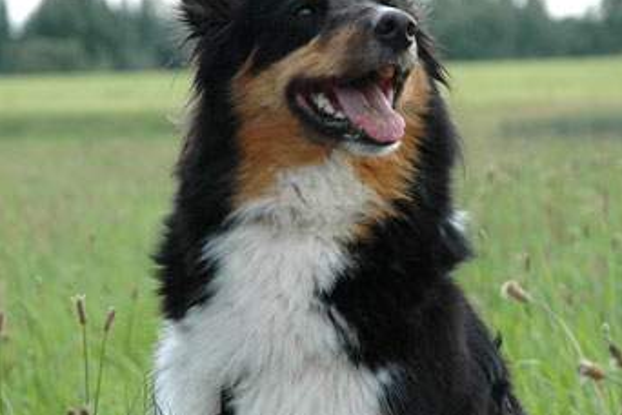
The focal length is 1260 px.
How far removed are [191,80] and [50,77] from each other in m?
38.1

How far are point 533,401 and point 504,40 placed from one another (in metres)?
26.8

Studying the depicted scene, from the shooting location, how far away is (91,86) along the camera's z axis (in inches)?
1389

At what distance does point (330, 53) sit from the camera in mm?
3254

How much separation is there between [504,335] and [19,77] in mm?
37666

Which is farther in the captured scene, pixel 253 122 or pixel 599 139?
pixel 599 139

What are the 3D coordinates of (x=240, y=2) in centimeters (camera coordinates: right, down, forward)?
(-19, -56, 350)

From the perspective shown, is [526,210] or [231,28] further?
[526,210]

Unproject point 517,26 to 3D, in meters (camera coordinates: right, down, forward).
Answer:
(4.96, -4.34, 30.58)

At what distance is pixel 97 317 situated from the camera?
6.21 meters

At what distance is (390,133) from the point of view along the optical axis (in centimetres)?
319

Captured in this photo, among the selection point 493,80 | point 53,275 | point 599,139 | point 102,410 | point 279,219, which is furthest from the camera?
point 493,80

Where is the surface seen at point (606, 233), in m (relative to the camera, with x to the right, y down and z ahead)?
(1.62, 0.14, 6.92)

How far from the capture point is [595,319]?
5.36 metres

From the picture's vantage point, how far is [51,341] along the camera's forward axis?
582 cm

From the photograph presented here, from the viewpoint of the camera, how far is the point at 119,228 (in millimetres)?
10392

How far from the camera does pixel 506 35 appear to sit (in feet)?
99.7

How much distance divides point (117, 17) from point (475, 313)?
38.9m

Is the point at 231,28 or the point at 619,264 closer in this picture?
the point at 231,28

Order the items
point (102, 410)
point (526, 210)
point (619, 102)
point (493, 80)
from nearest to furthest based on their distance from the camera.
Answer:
1. point (102, 410)
2. point (526, 210)
3. point (619, 102)
4. point (493, 80)

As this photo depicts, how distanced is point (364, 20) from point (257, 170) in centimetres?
47

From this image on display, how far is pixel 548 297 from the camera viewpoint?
19.2 feet

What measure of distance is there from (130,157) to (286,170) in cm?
1525
